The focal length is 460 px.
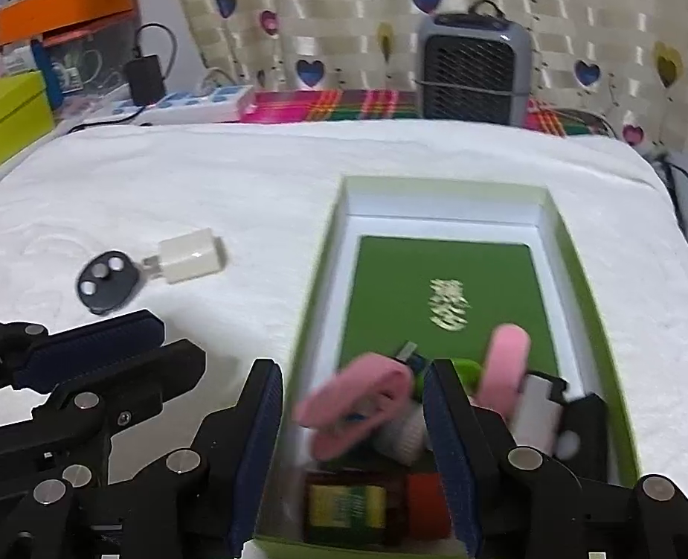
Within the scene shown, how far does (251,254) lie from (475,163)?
0.211m

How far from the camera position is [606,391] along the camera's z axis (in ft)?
0.592

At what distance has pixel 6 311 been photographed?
284 millimetres

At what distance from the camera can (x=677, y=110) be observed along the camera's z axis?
57.3cm

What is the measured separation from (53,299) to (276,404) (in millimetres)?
272

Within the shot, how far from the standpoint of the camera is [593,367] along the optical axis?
0.656ft

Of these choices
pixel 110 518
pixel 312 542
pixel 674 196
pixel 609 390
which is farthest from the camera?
pixel 674 196

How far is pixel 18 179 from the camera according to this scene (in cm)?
45.4

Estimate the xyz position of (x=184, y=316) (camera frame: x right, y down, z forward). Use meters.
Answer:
(-0.100, 0.024, 0.274)

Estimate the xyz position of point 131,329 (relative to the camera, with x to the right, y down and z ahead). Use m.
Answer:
(-0.073, 0.018, 0.146)

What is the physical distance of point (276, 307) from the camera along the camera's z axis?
276 mm

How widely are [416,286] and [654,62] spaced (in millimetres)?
651

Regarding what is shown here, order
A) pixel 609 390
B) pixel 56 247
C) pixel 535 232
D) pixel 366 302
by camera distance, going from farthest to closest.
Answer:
1. pixel 56 247
2. pixel 535 232
3. pixel 366 302
4. pixel 609 390

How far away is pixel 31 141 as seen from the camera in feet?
1.984

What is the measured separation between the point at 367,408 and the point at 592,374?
4.58 inches

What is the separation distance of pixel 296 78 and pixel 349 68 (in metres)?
0.090

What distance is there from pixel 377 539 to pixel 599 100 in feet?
2.565

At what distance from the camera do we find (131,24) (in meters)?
0.766

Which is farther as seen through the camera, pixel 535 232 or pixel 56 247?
pixel 56 247

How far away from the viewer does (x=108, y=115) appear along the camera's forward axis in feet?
1.854

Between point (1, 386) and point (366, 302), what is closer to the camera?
point (1, 386)

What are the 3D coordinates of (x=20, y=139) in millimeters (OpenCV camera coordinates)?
(-528, -220, 583)

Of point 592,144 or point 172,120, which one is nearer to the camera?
point 592,144
